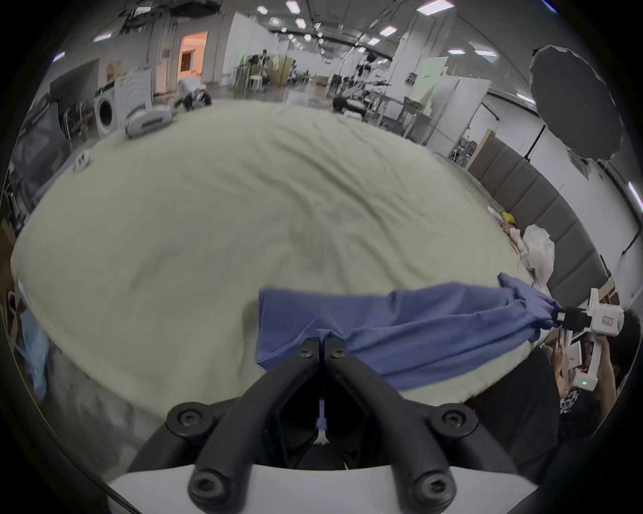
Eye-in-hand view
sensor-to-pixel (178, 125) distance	38.4cm
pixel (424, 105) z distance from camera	244.5cm
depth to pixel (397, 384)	14.8cm
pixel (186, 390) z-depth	10.1cm
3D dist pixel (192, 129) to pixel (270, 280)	53.8cm
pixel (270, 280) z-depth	18.3cm
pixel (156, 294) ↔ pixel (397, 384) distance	25.0cm
